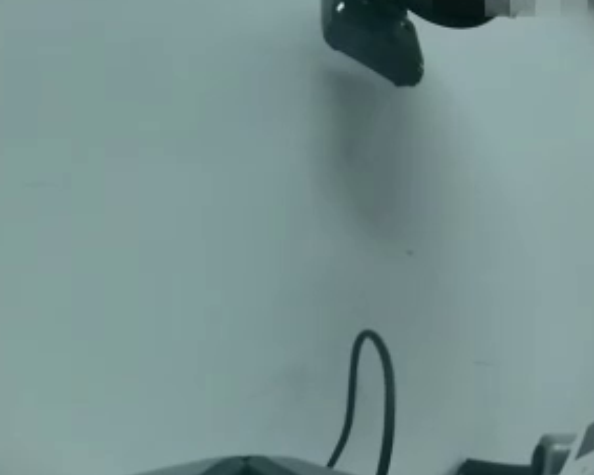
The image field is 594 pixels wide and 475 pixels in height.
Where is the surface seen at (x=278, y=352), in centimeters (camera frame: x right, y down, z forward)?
(-1.3, 8.4, 22.4)

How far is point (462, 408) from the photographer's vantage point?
31.1 cm

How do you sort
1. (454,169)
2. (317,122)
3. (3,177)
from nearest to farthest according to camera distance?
(3,177) < (317,122) < (454,169)

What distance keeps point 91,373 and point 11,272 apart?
8.3 centimetres

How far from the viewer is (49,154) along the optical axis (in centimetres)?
16.2

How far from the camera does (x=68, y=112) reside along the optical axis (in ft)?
0.552

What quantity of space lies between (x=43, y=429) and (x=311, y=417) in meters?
0.206

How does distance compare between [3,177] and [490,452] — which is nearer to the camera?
[3,177]

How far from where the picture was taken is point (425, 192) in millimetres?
295

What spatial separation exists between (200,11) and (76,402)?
28.9 centimetres

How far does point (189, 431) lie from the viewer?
18.9cm

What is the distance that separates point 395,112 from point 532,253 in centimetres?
26.7

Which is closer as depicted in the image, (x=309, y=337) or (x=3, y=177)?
(x=3, y=177)

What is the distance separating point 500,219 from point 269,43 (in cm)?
30.1

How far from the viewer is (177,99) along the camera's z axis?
7.90 inches

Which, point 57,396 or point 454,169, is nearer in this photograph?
point 57,396

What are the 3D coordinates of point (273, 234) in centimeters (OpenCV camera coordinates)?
(-1.6, -0.3, 22.7)

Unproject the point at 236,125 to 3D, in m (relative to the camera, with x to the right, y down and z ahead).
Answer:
(-0.040, -0.079, 0.218)

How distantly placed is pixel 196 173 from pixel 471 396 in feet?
1.191

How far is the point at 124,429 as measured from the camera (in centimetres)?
16.9

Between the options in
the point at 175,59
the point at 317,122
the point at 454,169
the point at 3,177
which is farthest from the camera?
the point at 454,169

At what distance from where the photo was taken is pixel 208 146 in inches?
8.23

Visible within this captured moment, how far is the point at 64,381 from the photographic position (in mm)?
154
